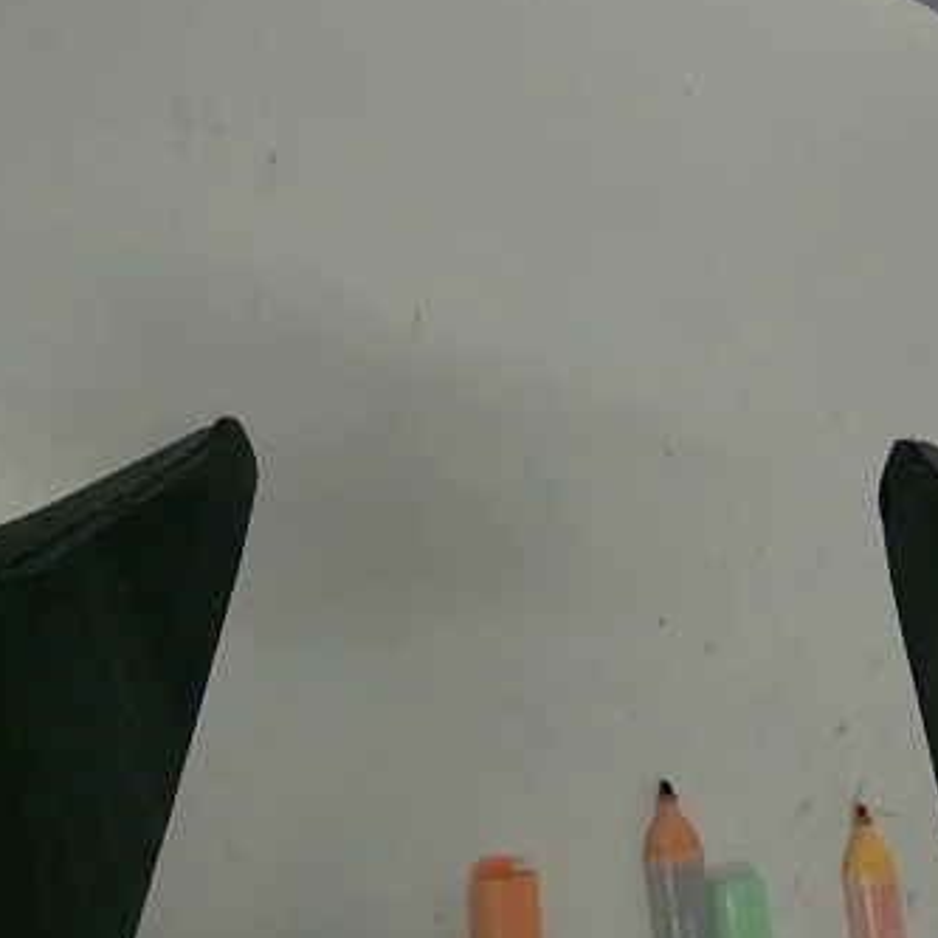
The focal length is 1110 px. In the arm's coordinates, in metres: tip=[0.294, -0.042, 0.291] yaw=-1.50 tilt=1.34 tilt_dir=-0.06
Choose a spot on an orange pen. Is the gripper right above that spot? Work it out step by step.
Orange pen: at (874, 897)
Going straight down, the gripper lands at: (177, 672)
Offset right in the image ≈ 0.293 m
Offset up in the image ≈ -0.072 m
Image right, in the arm's axes = (cos(yaw), sin(yaw)) = (cos(-1.50), sin(-1.50)) = (0.071, -0.997)
Image up, in the arm's axes = (-sin(yaw), cos(yaw)) = (0.997, 0.071)
Move = offset right · image right + offset up · image up = 0.293 · (0.071, -0.997) + (-0.072) · (0.997, 0.071) = (-0.051, -0.297) m
Goal = tip + move = (0.294, -0.042) + (-0.051, -0.297) = (0.243, -0.339) m
Length of the move = √((-0.051)² + (-0.297)²) = 0.301 m
Lined up (within 0.02 m)? 0.301 ≥ 0.02, so no
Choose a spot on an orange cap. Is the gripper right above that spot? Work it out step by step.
Orange cap: at (505, 891)
Going straight down, the gripper lands at: (177, 672)
Offset right in the image ≈ 0.119 m
Offset up in the image ≈ -0.068 m
Image right, in the arm's axes = (cos(yaw), sin(yaw)) = (cos(-1.50), sin(-1.50)) = (0.071, -0.997)
Image up, in the arm's axes = (-sin(yaw), cos(yaw)) = (0.997, 0.071)
Move = offset right · image right + offset up · image up = 0.119 · (0.071, -0.997) + (-0.068) · (0.997, 0.071) = (-0.059, -0.123) m
Goal = tip + move = (0.294, -0.042) + (-0.059, -0.123) = (0.235, -0.165) m
Length of the move = √((-0.059)² + (-0.123)²) = 0.136 m
Lined up (within 0.02 m)? 0.136 ≥ 0.02, so no
